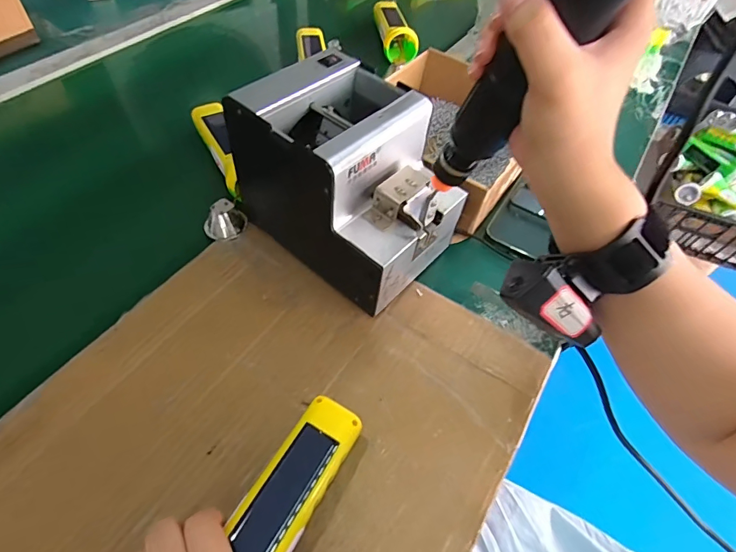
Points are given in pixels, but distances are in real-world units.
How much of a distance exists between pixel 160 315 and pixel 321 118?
23.0 centimetres

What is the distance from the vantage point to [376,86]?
38.9 centimetres

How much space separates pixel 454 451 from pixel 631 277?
0.594 ft

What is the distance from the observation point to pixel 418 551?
11.60 inches

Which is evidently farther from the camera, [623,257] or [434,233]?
[434,233]

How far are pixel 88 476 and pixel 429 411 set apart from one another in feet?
0.851

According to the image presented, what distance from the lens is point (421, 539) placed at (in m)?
0.299

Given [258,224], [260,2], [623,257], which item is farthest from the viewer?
[260,2]

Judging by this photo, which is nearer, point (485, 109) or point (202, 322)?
point (485, 109)

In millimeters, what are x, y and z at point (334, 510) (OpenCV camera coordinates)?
(-24, 168, 303)

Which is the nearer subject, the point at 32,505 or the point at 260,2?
the point at 32,505

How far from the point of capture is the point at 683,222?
106.3 cm

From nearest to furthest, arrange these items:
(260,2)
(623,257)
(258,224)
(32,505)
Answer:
1. (623,257)
2. (32,505)
3. (258,224)
4. (260,2)

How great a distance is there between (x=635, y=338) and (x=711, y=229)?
1.025 meters

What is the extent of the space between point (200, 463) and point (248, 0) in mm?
878

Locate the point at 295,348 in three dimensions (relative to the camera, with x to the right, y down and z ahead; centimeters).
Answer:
(-6.4, 6.4, 37.3)

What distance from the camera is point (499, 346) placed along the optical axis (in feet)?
1.276

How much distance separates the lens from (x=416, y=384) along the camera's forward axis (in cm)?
36.3

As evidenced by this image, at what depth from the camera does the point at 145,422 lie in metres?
0.332

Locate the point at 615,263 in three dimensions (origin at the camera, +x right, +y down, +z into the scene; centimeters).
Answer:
(14.4, -0.7, 25.4)

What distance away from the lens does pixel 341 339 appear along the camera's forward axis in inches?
15.00

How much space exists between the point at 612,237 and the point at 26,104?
2.911ft

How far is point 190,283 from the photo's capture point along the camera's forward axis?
411 mm
